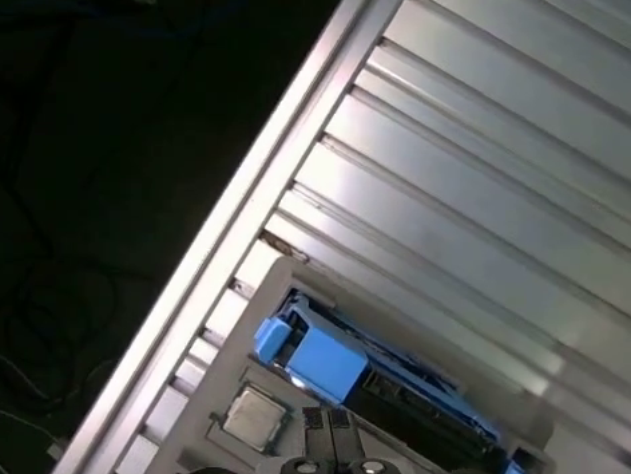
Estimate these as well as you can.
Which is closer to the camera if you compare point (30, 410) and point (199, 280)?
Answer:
Point (199, 280).
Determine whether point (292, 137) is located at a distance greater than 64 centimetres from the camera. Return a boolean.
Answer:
False
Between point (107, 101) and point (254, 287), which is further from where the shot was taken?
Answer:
Point (107, 101).
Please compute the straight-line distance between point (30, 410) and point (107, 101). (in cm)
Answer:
Roughly 74 centimetres.
